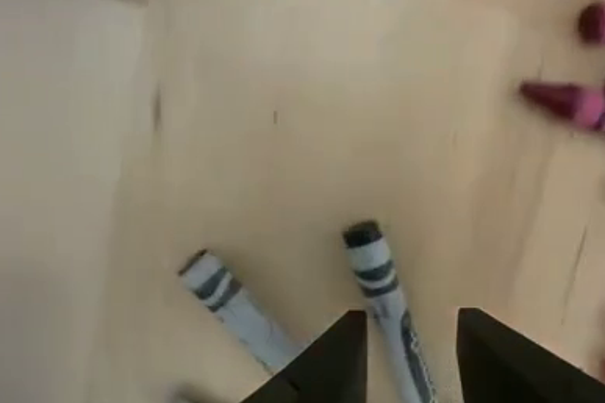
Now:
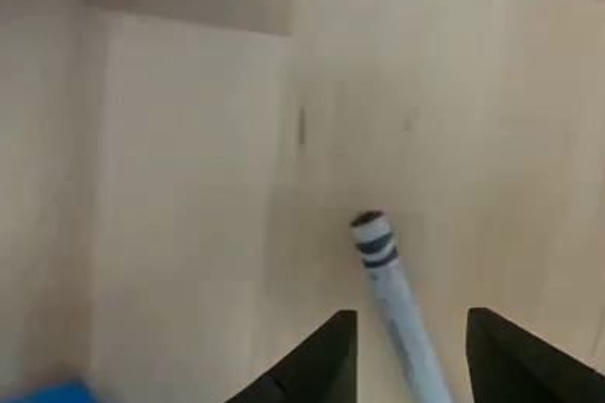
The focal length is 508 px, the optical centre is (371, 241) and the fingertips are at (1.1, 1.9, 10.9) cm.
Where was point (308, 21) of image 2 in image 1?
out of view
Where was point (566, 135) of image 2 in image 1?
[445, 140]
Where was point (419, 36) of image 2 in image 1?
[293, 26]
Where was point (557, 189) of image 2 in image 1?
[433, 198]
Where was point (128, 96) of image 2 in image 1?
out of view
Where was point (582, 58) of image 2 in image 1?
[464, 62]
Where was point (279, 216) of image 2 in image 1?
[125, 212]
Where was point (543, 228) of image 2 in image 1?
[417, 239]
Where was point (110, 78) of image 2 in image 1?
out of view
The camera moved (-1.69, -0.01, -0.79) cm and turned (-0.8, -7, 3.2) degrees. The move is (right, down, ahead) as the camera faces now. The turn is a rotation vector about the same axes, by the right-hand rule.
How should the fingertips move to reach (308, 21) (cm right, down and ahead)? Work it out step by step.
Same point in image 1: out of view, so can't triangulate
Depth ≈ 11.3 cm
Right of the camera = (x - centre x) × depth / focal length = (308 - 371) × 11.3 / 508 = -1.4 cm
Down from the camera = (y - centre y) × depth / focal length = (21 - 241) × 11.3 / 508 = -4.9 cm
From the fingertips = (right, down, depth) - fingertips = (-1.4, -4.9, 11.3) - (1.1, 1.9, 10.9) = (-2.5, -6.8, 0.4) cm
Would closing now pinch that exact spot? no
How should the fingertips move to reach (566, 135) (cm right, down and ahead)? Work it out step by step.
Same point in image 1: (445, 140)
Lens distortion: small
With the camera's turn undone = (445, 140) rotated by (0.8, 7, -3.2) degrees = (504, 124)
Parallax in x = 504 - 566 = -62 px
Pixels from centre = 504 - 371 = 133 px
Depth = (focal length × move right - pixels from centre × move ahead) / parallax = (508 × (-1.69) - 133 × (-0.79)) / (-62) = (-858.52 - (-105.07)) / (-62) = -753.45 / (-62) = 12.2 cm
Right of the camera = (x - centre x) × depth / focal length = (566 - 371) × 12.2 / 508 = 4.7 cm
Down from the camera = (y - centre y) × depth / focal length = (135 - 241) × 12.2 / 508 = -2.5 cm
From the fingertips = (right, down, depth) - fingertips = (4.7, -2.5, 12.2) - (1.1, 1.9, 10.9) = (3.6, -4.4, 1.3) cm
Would closing now pinch that exact spot? no
